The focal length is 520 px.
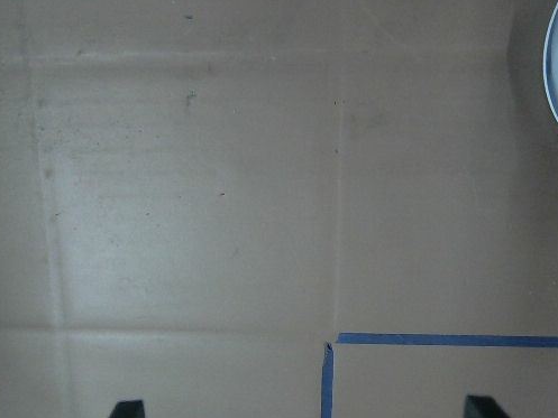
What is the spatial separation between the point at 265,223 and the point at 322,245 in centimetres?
5.2

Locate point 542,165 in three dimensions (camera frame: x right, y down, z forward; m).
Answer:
(0.210, -0.035, 0.424)

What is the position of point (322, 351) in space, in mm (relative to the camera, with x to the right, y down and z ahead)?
(39, 127, 463)

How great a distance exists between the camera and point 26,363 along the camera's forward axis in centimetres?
47.1

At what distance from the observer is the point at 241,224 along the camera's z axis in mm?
440

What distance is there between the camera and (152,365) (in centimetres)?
46.9

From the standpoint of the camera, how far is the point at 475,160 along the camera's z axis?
16.71 inches

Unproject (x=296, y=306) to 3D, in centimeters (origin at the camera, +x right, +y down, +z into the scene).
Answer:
(1.6, 8.6, 45.4)

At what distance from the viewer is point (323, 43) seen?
40.9 cm

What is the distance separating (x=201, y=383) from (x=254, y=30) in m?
0.31

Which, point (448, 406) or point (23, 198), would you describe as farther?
point (448, 406)

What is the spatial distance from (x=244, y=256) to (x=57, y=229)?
0.16m

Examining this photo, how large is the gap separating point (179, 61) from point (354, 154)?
6.23 inches

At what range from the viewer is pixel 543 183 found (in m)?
0.43

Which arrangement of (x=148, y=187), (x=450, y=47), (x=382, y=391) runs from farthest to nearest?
(x=382, y=391)
(x=148, y=187)
(x=450, y=47)

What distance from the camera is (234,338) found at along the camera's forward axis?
18.20 inches

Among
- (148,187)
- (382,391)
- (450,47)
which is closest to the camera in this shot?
(450,47)

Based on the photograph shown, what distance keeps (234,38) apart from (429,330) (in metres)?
0.29

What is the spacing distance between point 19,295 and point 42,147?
0.447ft

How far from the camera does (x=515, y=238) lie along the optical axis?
1.433 ft

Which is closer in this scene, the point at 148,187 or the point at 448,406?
the point at 148,187

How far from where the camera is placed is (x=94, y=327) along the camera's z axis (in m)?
0.46
